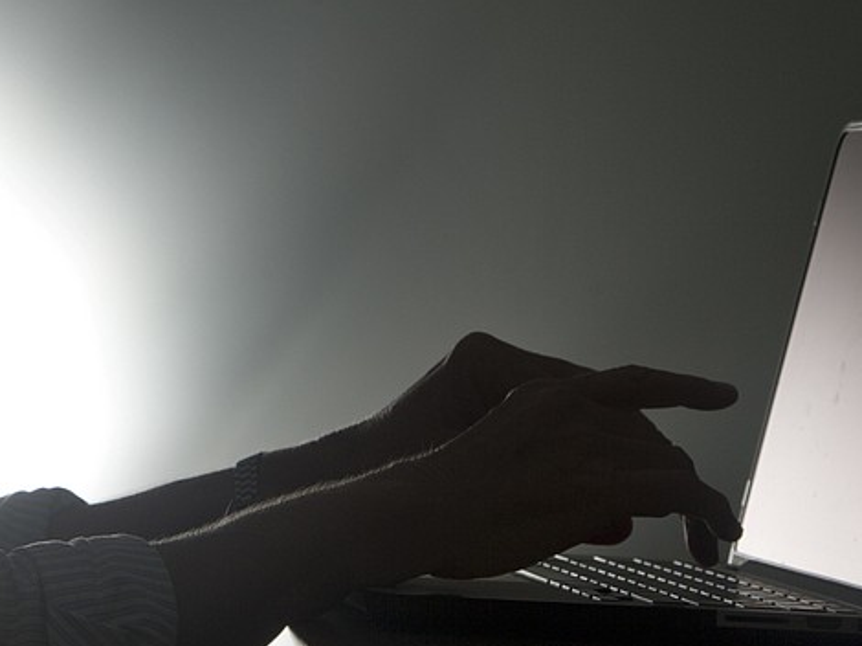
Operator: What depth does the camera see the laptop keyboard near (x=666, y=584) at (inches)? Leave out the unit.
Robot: 41.6
